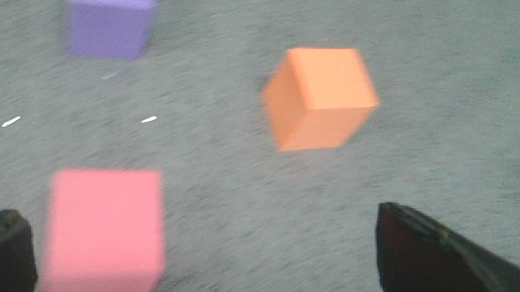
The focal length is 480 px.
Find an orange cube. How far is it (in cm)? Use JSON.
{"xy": [318, 96], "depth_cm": 36.5}
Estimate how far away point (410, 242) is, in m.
0.088
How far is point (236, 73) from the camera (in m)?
0.441
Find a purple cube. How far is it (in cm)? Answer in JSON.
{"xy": [111, 1], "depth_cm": 36.5}
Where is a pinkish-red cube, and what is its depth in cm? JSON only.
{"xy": [105, 256], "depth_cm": 25.8}
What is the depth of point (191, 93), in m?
0.415
